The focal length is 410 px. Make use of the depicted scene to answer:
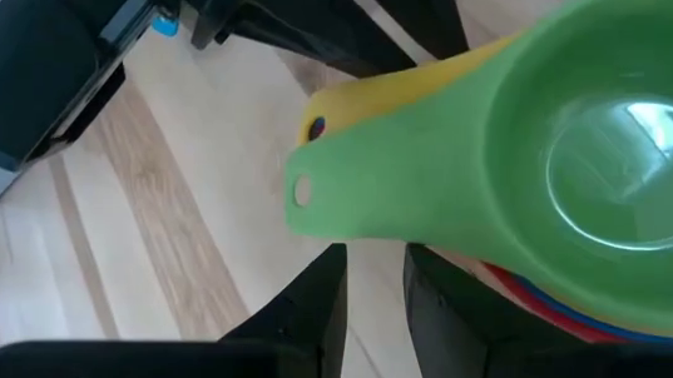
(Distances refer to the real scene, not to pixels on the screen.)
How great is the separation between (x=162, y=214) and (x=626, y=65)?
0.227m

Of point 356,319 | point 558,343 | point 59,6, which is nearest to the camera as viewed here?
point 558,343

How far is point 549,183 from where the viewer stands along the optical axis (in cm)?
11.1

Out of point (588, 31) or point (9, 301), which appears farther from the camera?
point (9, 301)

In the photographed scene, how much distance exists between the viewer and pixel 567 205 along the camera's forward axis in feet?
0.363

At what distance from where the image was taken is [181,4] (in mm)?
101

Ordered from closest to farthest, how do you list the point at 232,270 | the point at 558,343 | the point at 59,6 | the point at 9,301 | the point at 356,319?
the point at 558,343, the point at 59,6, the point at 356,319, the point at 232,270, the point at 9,301

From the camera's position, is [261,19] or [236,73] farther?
[236,73]

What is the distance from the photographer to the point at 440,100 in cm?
10.2

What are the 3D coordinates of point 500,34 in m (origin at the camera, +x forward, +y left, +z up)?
(0.161, -0.065, 0.062)

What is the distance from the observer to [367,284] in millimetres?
170

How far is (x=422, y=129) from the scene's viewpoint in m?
0.103

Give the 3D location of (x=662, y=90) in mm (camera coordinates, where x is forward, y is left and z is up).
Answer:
(103, -84, 25)

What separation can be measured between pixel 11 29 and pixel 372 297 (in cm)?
14.1

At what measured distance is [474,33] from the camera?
0.546ft

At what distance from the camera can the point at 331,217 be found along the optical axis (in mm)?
119

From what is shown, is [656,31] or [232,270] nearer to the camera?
[656,31]

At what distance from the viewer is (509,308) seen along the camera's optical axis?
0.069m

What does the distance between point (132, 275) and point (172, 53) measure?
5.54 inches

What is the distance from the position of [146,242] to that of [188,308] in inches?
2.08

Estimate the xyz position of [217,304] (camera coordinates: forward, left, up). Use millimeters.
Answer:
(207, 61, -60)

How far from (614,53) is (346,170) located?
0.074 metres
